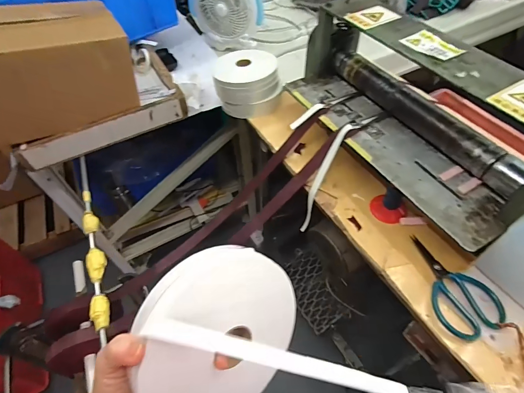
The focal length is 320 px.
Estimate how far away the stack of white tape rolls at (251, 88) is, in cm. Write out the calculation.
Endpoints: (213, 83), (282, 83)
Actual size ≈ 17.7 cm
Size in the image = 282 − 213 = 69 px
Distance = focal length × actual size / size in the image = 320 × 17.7 / 69 = 82.1 cm
